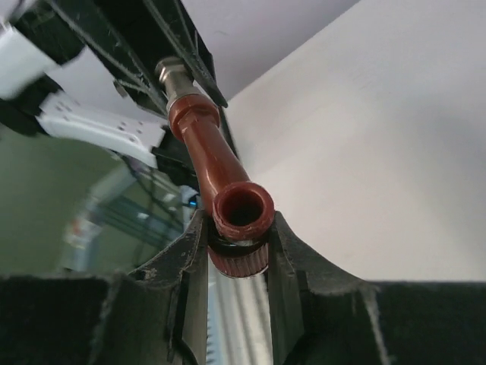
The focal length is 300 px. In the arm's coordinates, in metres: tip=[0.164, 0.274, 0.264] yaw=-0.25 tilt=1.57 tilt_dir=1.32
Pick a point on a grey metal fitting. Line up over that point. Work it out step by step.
Grey metal fitting: pixel (171, 70)
Spot straight below the gripper: (241, 215)
Offset right in the image ≈ -0.026 m
Offset up in the image ≈ 0.097 m
Image right, in the arm's axes = (cos(yaw), sin(yaw)) = (cos(-0.25), sin(-0.25)) = (0.969, -0.247)
Image up, in the arm's axes = (-sin(yaw), cos(yaw)) = (0.247, 0.969)
Move = offset right · image right + offset up · image up = -0.026 · (0.969, -0.247) + 0.097 · (0.247, 0.969) = (-0.001, 0.100) m
Goal = tip + move = (0.164, 0.274) + (-0.001, 0.100) = (0.163, 0.374) m
Length of the move = √((-0.001)² + 0.100²) = 0.100 m
Lined up before moving (within 0.02 m)? 0.100 ≥ 0.02, so no
